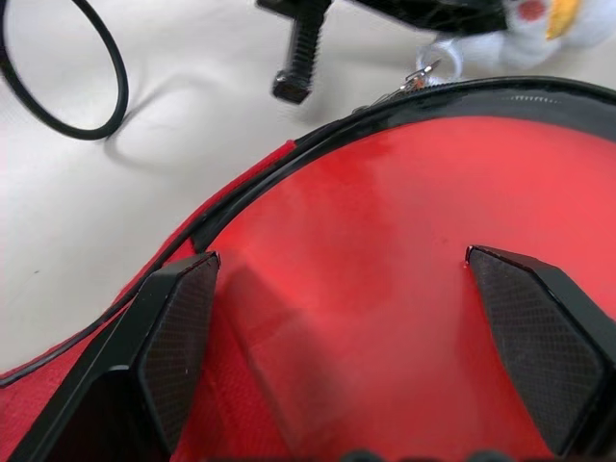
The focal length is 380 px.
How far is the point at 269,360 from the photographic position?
93mm

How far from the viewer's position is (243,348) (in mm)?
95

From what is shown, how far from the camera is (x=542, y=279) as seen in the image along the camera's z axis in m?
0.073

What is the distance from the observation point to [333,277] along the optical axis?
0.345 feet

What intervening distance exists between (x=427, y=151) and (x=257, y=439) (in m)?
0.097

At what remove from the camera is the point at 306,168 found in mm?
125

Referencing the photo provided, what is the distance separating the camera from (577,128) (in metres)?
0.123

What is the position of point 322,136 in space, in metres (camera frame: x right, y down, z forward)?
(0.007, -0.033, 0.130)

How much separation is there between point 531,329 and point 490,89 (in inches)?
3.66

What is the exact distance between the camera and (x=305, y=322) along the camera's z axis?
0.098 m

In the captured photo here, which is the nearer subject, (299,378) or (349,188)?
(299,378)

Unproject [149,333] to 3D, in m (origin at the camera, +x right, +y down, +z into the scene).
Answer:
(-0.026, 0.017, 0.063)

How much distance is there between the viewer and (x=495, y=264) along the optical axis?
88 mm

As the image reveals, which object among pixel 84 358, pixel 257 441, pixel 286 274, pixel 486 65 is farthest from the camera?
pixel 486 65

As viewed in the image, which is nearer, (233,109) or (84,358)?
(84,358)

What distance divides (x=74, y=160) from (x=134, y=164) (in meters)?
0.030

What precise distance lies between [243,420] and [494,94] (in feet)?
0.425

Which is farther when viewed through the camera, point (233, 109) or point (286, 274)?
point (233, 109)

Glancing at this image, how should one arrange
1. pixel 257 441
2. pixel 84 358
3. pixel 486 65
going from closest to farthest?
1. pixel 84 358
2. pixel 257 441
3. pixel 486 65

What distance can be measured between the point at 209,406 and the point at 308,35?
4.90 inches

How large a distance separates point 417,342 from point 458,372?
11 mm

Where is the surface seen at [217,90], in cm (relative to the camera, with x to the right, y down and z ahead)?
(-4.2, -6.8, 18.4)

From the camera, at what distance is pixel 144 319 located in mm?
66
